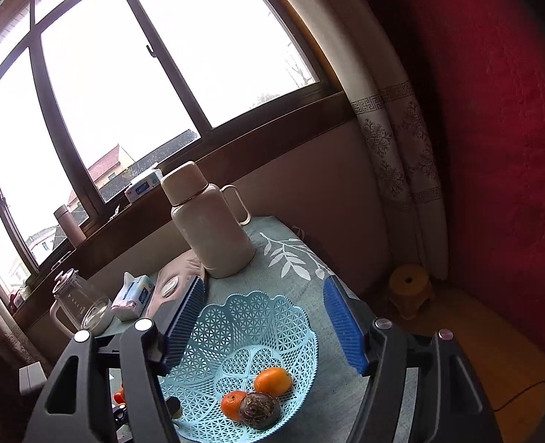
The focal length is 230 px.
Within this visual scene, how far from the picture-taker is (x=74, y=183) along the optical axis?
0.641 meters

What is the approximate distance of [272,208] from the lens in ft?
2.515

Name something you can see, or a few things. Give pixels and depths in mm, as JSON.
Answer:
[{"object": "basket", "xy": [264, 320], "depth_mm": 295}]

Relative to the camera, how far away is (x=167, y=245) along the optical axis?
0.688 metres

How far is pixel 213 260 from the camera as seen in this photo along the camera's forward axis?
0.466 metres

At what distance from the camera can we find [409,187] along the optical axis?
2.413ft

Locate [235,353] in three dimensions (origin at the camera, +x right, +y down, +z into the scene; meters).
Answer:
(-0.052, 0.191, 0.285)

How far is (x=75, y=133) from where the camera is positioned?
601 mm

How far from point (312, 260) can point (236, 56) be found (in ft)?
2.594

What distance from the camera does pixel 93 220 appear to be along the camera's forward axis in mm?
707

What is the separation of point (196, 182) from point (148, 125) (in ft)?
1.647

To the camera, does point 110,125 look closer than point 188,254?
No

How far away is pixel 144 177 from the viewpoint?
2.017 feet

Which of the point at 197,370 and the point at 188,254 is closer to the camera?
the point at 197,370

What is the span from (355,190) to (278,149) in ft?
1.143

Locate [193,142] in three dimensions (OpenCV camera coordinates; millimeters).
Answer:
(-284, -285, 752)

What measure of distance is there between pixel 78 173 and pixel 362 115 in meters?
1.099

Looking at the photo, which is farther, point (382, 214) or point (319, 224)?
point (382, 214)
